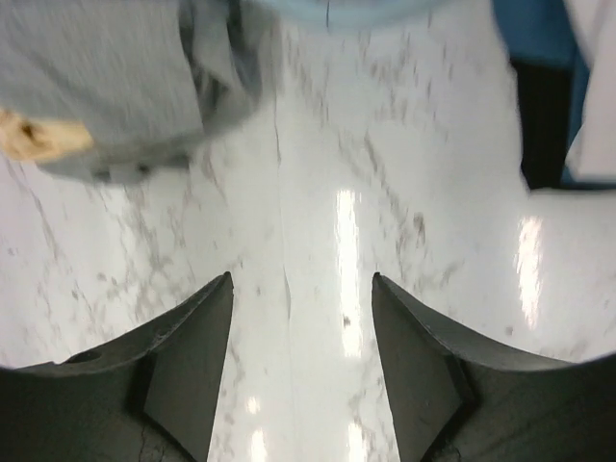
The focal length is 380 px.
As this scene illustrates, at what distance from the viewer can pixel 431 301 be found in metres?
0.278

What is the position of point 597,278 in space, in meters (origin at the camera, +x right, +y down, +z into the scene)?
(0.181, 0.029, 0.232)

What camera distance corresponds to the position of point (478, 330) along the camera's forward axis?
0.268m

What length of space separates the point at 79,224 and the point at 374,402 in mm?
368

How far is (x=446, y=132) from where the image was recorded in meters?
0.250

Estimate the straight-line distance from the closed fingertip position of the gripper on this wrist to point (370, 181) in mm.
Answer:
150

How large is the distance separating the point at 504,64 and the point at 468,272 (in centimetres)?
13.6

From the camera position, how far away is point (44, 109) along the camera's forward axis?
286mm

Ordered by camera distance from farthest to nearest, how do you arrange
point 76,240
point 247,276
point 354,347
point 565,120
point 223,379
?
1. point 76,240
2. point 223,379
3. point 247,276
4. point 354,347
5. point 565,120

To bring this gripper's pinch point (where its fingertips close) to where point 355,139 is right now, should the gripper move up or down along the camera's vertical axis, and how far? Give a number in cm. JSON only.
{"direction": "up", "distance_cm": 8.9}

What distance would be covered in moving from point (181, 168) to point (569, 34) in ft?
0.977

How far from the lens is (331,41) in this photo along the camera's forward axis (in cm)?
26.8

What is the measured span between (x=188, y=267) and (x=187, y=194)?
72 millimetres

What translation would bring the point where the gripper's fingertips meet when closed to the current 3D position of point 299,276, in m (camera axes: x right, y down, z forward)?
(-0.003, 0.017, 0.171)

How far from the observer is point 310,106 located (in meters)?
0.285

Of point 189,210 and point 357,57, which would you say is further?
point 189,210

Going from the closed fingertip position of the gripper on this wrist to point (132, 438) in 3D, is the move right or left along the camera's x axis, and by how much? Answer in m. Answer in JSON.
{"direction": "left", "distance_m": 0.029}

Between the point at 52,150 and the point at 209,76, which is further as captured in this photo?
the point at 52,150

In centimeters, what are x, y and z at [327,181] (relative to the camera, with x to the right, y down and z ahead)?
(1.7, -3.9, 29.2)

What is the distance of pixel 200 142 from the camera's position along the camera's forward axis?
33.1 cm

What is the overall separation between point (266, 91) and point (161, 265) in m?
0.206

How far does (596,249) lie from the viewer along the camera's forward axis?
0.750 feet

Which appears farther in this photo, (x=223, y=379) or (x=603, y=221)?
(x=223, y=379)

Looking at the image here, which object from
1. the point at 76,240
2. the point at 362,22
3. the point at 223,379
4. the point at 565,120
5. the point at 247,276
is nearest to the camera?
the point at 565,120

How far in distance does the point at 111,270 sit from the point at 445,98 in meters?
0.379

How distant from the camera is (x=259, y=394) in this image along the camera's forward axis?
368 millimetres

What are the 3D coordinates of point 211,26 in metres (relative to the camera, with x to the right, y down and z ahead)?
(-0.063, -0.137, 0.248)
